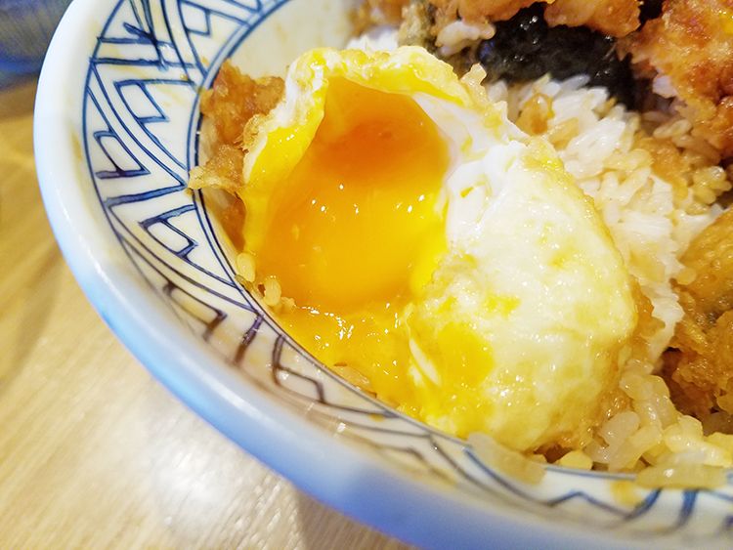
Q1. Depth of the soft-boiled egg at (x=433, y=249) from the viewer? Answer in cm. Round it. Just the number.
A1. 13

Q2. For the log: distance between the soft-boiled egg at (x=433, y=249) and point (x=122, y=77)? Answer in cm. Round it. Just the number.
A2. 5

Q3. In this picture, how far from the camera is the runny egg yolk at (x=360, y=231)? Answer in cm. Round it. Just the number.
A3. 13

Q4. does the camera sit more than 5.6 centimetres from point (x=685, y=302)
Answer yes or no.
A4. yes

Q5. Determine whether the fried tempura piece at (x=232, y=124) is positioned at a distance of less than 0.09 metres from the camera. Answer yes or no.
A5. no

